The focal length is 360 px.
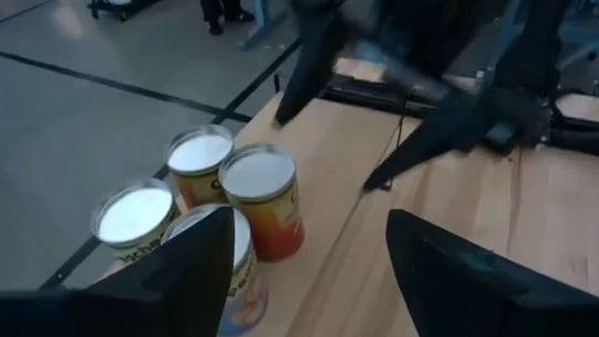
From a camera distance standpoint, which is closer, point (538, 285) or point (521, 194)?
point (538, 285)

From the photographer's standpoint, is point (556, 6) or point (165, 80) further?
point (165, 80)

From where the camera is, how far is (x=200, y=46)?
2.94 metres

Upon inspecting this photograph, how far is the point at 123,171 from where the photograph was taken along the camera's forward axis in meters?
1.94

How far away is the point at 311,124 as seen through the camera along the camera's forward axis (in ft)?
1.66

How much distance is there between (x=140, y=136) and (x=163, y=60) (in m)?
0.97

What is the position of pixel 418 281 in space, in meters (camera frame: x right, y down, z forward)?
(0.029, 0.028, 0.089)

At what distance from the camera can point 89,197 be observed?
5.916ft

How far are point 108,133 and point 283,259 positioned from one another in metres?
2.21

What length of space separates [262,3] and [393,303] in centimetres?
278.4

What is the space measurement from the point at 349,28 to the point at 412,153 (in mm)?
104

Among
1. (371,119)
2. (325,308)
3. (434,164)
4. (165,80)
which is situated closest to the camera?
(325,308)

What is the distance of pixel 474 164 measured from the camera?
63.3 centimetres

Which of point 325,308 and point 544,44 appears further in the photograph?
point 544,44

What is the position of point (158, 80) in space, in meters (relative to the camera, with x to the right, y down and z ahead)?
(-1.054, -0.650, 2.597)

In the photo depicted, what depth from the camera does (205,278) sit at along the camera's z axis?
0.08 metres

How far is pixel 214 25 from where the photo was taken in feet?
9.88

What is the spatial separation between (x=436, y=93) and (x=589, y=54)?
2.72 m

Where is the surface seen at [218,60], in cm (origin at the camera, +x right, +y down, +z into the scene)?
(-63.8, -85.1, 276.6)

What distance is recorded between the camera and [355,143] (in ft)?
1.54

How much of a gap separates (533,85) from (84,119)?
8.264 ft

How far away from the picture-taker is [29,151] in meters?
2.11

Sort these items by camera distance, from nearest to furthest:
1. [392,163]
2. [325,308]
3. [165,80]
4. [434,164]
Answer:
[392,163] < [325,308] < [434,164] < [165,80]
